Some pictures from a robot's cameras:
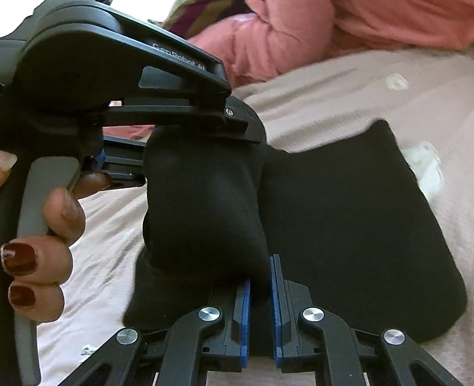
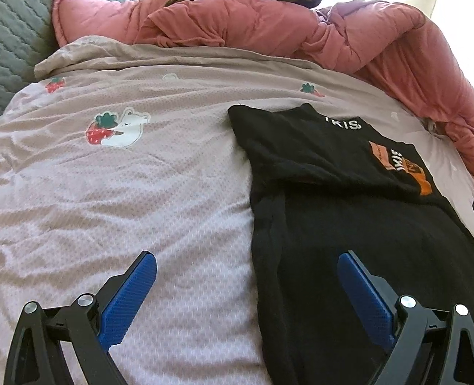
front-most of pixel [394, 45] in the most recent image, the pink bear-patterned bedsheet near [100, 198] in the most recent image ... pink bear-patterned bedsheet near [100, 198] in the most recent image
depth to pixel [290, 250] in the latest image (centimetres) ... 16.8
